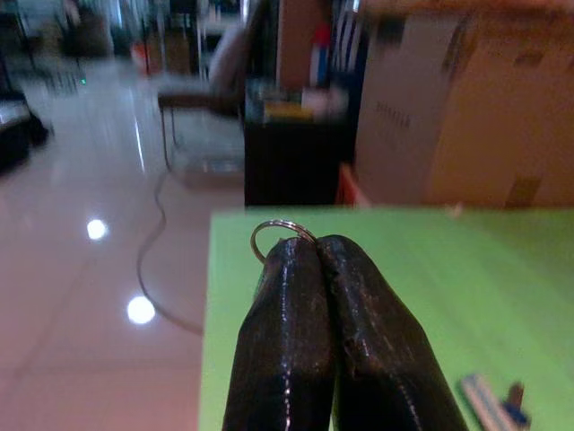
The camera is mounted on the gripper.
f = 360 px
Need to know the nearer one: the spot at (505, 360) or the spot at (415, 267).
=> The spot at (505, 360)
Which one's nearer, the spot at (550, 373) or the spot at (39, 381)?
=> The spot at (550, 373)
How far is the spot at (491, 313) from me, looking through this camera?
=> Approximately 33.1 cm
What's the camera's distance to the spot at (57, 341)?
=> Approximately 88.9 cm
Give me the range from the camera to the spot at (458, 73).
=> Approximately 45.5 cm
